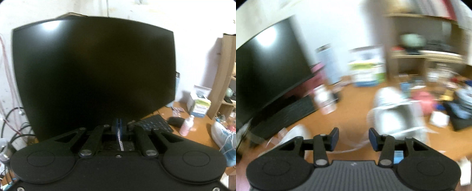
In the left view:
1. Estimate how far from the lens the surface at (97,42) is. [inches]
8.7 in
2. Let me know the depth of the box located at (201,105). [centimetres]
48.6 cm
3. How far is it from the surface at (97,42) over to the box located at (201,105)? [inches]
23.6 in
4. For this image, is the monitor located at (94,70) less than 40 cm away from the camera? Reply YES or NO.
YES
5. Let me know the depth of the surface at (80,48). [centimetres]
20.5 cm
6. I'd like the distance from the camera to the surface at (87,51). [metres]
0.214 m
